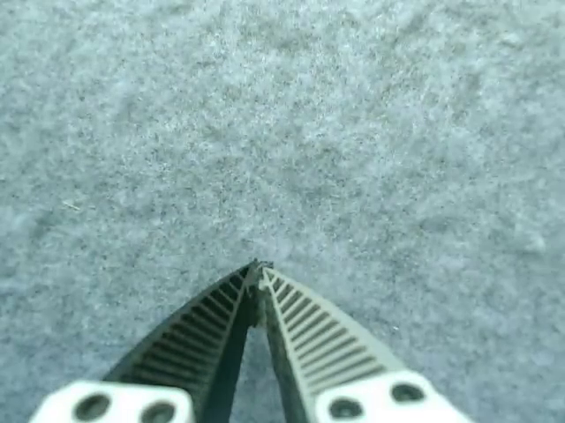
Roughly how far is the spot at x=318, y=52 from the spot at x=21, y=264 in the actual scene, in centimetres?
13.0

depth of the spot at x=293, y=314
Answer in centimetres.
10.6

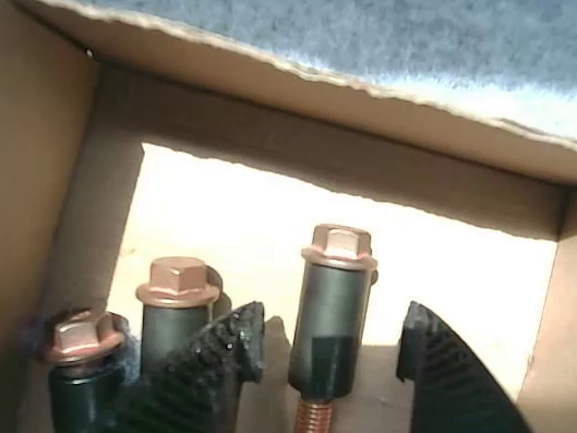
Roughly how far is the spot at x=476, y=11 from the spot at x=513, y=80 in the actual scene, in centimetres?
2.3

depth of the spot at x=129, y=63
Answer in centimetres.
12.5

